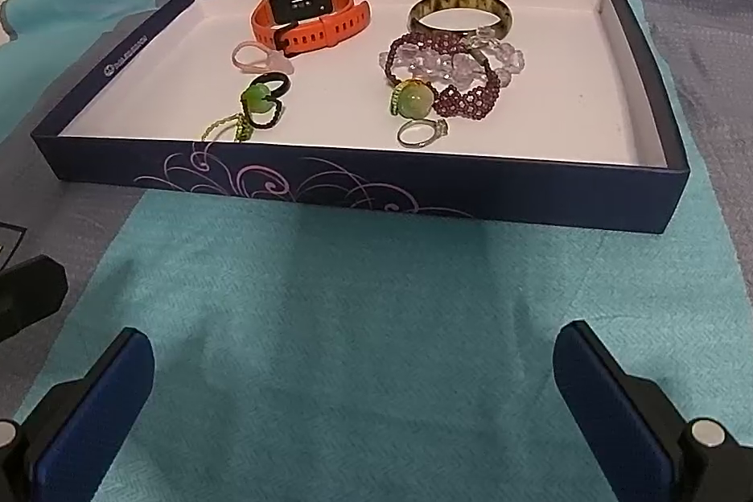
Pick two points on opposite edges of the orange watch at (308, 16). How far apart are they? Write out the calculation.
True span ≈ 7.1 cm
Opposite edges: (253, 30), (367, 2)
Apparent span = √((367 - 253)² + (30 - 2)²) = 117 px
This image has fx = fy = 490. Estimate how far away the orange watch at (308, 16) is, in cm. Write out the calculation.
Depth = focal length × true span / apparent span = 490 × 7.1 / 117 = 29.7 cm
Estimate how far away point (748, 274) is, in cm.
13.3
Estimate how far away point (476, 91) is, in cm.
21.4
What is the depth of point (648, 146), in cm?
17.6
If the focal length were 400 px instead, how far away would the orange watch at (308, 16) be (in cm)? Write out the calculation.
Depth = focal length × true span / apparent span = 400 × 7.1 / 117 = 24.3 cm
